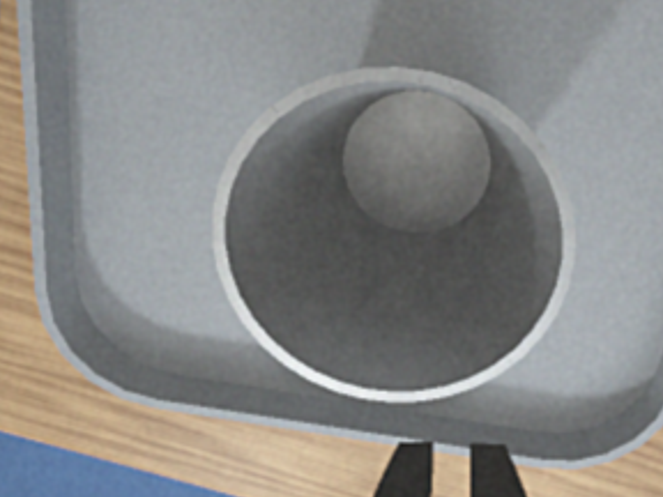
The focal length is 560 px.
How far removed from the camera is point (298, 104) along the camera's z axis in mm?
127

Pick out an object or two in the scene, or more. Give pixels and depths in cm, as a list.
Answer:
- cup (394,233): 21.8 cm

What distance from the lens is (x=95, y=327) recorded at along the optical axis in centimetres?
27.4

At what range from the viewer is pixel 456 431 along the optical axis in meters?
0.249

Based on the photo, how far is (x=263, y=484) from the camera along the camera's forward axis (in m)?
0.298

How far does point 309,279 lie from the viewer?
177 mm

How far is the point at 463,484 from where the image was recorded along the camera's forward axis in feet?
0.902

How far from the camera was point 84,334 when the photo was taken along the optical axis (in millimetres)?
267
